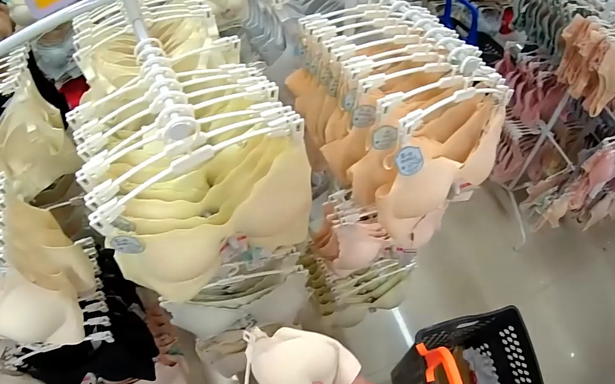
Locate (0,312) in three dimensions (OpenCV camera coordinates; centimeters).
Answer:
(-42.6, 14.4, 38.2)

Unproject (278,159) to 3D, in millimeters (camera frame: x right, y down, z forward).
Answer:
(-36, -41, 483)

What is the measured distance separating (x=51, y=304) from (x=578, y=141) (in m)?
2.088

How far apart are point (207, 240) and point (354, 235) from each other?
0.425 m

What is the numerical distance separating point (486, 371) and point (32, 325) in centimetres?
143.0

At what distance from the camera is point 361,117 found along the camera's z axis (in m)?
0.566

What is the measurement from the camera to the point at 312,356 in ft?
1.487

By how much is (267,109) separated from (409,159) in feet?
0.628

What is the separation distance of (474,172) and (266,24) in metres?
0.549

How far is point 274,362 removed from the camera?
446mm

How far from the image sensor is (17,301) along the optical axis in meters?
0.393

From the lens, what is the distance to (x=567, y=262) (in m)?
1.919

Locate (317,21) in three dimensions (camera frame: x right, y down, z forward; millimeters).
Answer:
(27, -294, 605)

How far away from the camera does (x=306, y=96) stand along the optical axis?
70.3cm

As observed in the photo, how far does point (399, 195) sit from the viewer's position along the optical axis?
530 millimetres

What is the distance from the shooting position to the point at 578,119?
1.403m

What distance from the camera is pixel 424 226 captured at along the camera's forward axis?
87.6cm
